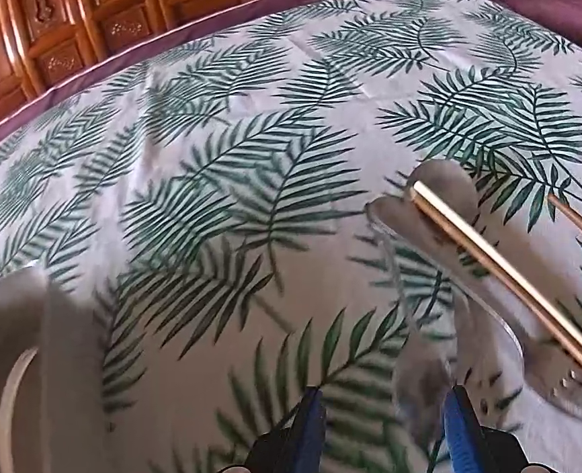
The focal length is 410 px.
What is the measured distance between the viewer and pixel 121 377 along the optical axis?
20.7 cm

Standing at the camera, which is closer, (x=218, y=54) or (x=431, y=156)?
(x=431, y=156)

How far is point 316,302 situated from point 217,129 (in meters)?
0.20

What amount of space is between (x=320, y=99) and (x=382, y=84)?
58mm

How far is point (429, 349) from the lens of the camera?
179 mm

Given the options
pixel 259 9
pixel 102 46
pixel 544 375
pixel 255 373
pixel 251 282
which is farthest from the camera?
pixel 102 46

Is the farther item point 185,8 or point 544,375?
point 185,8

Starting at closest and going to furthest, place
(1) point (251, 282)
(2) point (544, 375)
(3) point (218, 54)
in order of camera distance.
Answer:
(2) point (544, 375), (1) point (251, 282), (3) point (218, 54)

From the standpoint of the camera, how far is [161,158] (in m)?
0.34

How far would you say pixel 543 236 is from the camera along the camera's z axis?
207 mm

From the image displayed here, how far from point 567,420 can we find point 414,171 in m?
0.16

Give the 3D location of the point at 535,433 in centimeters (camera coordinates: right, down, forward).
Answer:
(10.2, 8.3, 13.9)

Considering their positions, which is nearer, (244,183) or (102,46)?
(244,183)

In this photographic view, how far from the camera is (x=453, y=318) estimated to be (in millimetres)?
186

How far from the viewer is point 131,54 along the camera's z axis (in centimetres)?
97.2

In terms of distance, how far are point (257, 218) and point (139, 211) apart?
0.330 feet

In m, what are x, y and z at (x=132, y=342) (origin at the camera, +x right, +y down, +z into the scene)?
(-0.094, 0.057, 0.221)

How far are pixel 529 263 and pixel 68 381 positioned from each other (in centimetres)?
24.8

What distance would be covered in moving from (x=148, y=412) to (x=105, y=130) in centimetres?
33.4

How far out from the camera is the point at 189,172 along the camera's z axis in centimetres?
31.6

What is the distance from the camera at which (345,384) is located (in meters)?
0.18

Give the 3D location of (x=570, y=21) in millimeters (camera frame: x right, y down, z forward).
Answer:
(581, -523, 685)

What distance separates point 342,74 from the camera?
0.38 m
